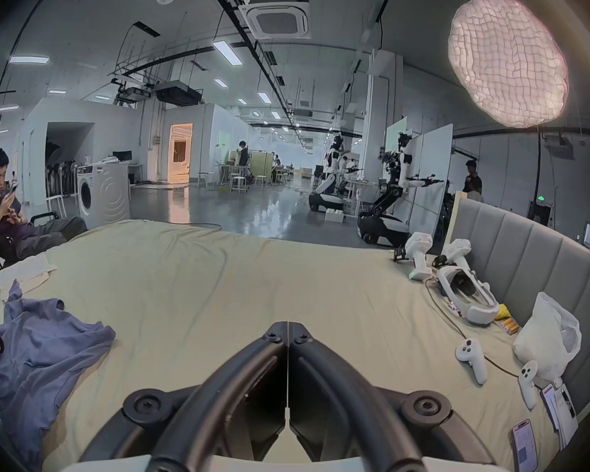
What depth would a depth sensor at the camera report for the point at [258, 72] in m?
5.07 metres or so.
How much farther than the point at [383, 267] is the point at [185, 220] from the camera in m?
Something like 1.94 metres.
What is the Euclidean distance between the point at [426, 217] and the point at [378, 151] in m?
Estimated: 3.35 metres.
